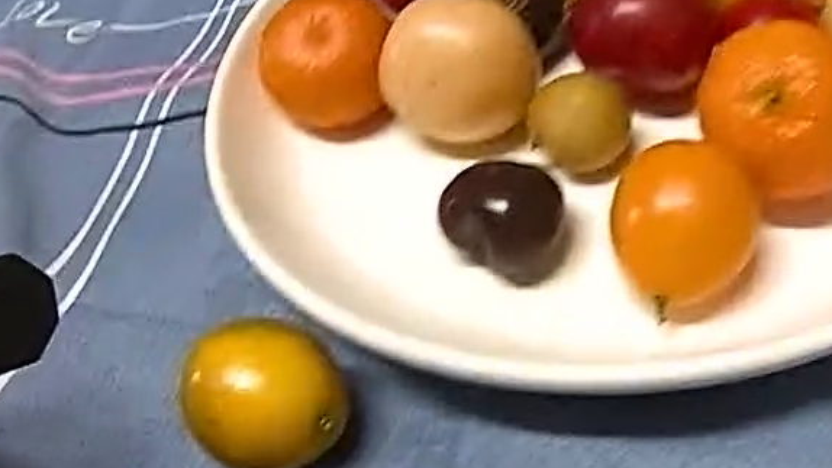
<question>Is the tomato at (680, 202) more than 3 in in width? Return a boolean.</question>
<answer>false</answer>
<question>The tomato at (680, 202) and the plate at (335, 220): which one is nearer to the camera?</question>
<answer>the tomato</answer>
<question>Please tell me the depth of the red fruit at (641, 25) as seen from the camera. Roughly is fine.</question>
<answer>about 9 in</answer>
